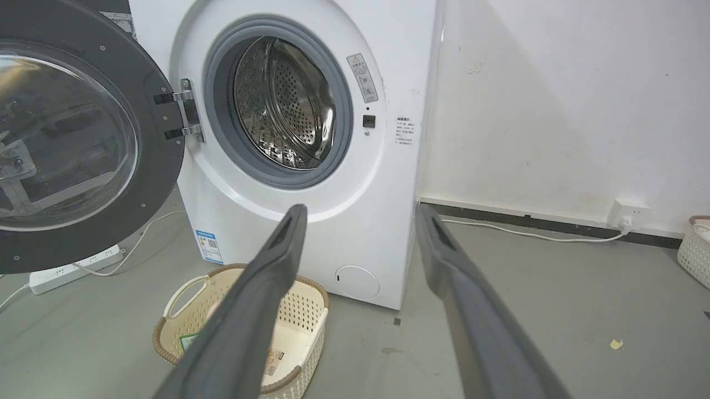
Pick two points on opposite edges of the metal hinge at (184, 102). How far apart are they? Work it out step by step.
Actual size ≈ 11.8 cm
Edge pixels: (180, 82), (193, 136)
Size in the image = √((193 − 180)² + (136 − 82)²) = 56 px
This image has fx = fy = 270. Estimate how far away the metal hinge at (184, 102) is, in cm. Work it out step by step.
Distance from the camera = focal length × actual size ÷ size in the image = 270 × 11.8 ÷ 56 = 56.9 cm
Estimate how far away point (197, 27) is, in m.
0.516
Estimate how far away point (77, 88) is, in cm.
41.4
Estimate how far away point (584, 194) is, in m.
0.909
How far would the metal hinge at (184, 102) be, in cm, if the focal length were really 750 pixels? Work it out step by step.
Distance from the camera = focal length × actual size ÷ size in the image = 750 × 11.8 ÷ 56 = 158.0 cm
